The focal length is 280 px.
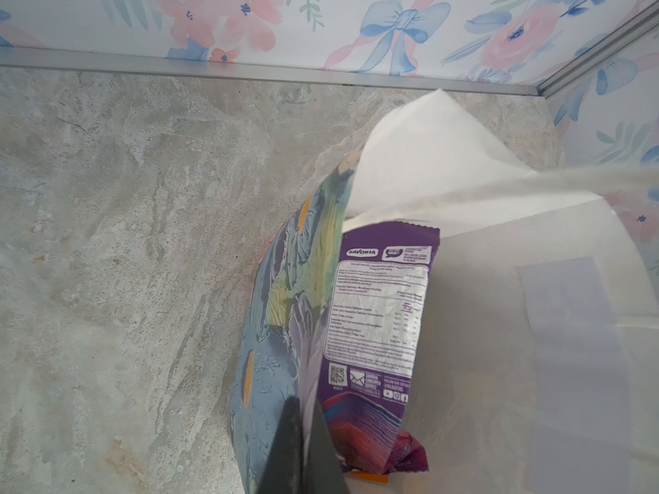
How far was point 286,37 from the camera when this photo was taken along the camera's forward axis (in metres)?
0.390

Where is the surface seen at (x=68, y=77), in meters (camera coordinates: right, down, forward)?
(-0.293, -0.178, 0.288)

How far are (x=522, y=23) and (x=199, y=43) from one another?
54.0 cm

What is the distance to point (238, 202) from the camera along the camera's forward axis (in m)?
0.341

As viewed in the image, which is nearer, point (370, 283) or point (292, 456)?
point (292, 456)

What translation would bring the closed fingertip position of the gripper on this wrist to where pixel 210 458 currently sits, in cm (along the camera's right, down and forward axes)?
(-11.4, 15.2, 17.9)

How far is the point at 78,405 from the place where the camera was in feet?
0.772

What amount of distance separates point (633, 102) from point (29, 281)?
1.030 metres

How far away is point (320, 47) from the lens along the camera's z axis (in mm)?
425

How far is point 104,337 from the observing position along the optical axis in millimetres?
254

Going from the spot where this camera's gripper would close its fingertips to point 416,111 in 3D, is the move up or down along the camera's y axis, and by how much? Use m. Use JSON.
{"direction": "up", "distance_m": 0.097}

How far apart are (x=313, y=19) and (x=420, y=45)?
0.208m

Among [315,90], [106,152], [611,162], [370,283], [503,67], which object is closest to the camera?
[370,283]

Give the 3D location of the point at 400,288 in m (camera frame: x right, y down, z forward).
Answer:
(0.037, 0.021, 0.153)

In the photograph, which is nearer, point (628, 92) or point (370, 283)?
point (370, 283)

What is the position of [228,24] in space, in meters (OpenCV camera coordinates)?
(-0.130, -0.264, 0.346)

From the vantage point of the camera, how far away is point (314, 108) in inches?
16.53

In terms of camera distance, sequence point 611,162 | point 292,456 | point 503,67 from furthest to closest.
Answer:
point 611,162 > point 503,67 > point 292,456

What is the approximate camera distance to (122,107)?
0.306 m

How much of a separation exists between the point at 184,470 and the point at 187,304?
0.505 feet

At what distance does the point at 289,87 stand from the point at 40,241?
1.146 ft

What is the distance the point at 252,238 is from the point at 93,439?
240 millimetres

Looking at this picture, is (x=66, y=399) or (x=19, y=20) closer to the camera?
(x=66, y=399)

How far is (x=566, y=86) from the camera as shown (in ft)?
2.336

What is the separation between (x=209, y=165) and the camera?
33.5 centimetres

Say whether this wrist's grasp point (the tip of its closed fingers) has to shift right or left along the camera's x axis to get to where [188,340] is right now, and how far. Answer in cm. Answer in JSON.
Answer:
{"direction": "left", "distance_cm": 14.4}

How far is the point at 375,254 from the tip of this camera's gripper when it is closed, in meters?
0.093
